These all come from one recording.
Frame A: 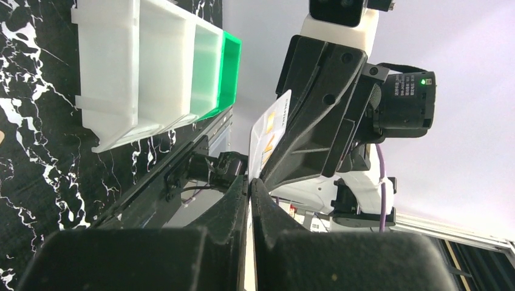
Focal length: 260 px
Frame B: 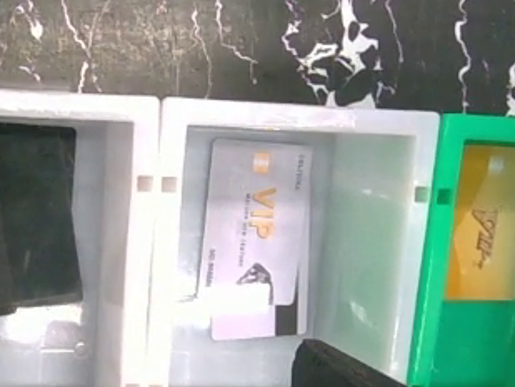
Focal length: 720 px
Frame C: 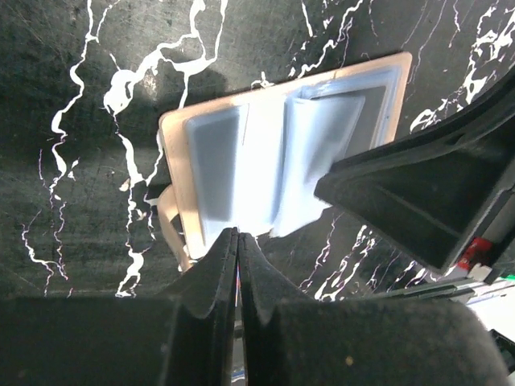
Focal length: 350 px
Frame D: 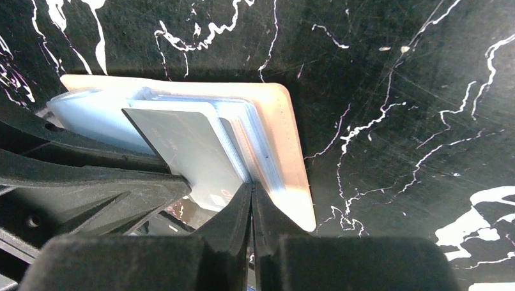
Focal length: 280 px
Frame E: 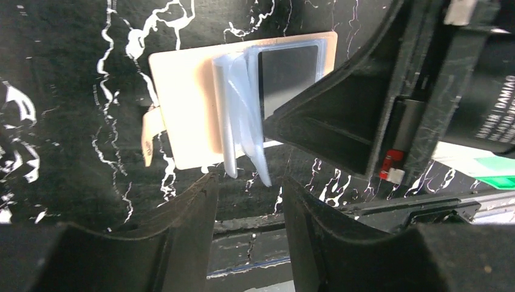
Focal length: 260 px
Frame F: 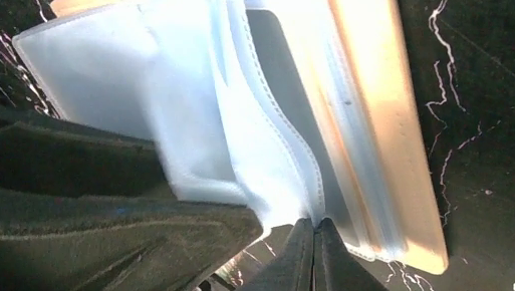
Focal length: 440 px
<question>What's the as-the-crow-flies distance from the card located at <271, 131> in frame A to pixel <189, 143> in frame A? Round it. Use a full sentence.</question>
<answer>The segment joining the card located at <271, 131> in frame A and pixel <189, 143> in frame A has a length of 0.49 m.</answer>
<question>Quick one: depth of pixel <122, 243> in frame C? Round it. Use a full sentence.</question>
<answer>The distance between the lens and pixel <122, 243> in frame C is 0.20 m.</answer>
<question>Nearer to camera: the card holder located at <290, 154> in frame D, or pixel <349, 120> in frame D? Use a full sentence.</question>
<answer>Comparing the card holder located at <290, 154> in frame D with pixel <349, 120> in frame D, the nearer to the camera is pixel <349, 120> in frame D.</answer>
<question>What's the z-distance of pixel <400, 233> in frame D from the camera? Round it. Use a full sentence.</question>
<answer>Seen from the camera, pixel <400, 233> in frame D lies at a depth of 0.14 m.</answer>
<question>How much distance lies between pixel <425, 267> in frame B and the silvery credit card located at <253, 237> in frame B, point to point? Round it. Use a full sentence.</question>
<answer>The direct distance between pixel <425, 267> in frame B and the silvery credit card located at <253, 237> in frame B works out to 0.09 m.</answer>
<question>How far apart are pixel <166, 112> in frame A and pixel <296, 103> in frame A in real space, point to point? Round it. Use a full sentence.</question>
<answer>Pixel <166, 112> in frame A and pixel <296, 103> in frame A are 0.26 m apart.</answer>
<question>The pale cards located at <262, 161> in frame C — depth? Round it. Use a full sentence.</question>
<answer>The pale cards located at <262, 161> in frame C lies at roughly 0.21 m from the camera.</answer>
